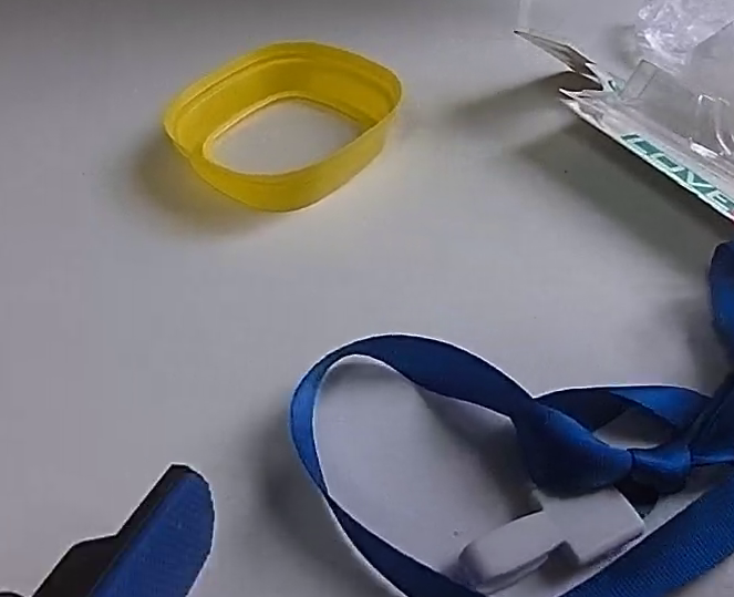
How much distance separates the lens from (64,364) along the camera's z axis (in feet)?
0.57

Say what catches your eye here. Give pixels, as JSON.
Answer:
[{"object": "yellow plastic ring", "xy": [280, 139]}, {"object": "knotted blue lanyard", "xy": [596, 426]}]

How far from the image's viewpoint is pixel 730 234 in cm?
18.8

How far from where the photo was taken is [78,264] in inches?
7.79

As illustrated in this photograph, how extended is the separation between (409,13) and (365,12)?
2.0 cm

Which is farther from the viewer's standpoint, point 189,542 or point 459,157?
point 459,157

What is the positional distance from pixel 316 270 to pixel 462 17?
0.16m

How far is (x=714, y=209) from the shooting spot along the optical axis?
0.20 metres

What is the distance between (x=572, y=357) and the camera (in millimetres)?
164

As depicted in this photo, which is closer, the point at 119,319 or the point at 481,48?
the point at 119,319

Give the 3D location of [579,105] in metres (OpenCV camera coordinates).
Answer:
(0.074, -0.069, 0.226)

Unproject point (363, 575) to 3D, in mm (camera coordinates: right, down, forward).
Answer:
(-2, 57, 133)

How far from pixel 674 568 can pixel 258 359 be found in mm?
110

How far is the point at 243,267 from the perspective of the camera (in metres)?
0.19

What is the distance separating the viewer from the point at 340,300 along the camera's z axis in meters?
0.18

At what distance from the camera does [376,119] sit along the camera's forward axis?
0.22 meters

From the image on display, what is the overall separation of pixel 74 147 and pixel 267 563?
0.577 feet

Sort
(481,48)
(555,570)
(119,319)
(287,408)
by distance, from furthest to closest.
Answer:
(481,48) → (119,319) → (287,408) → (555,570)
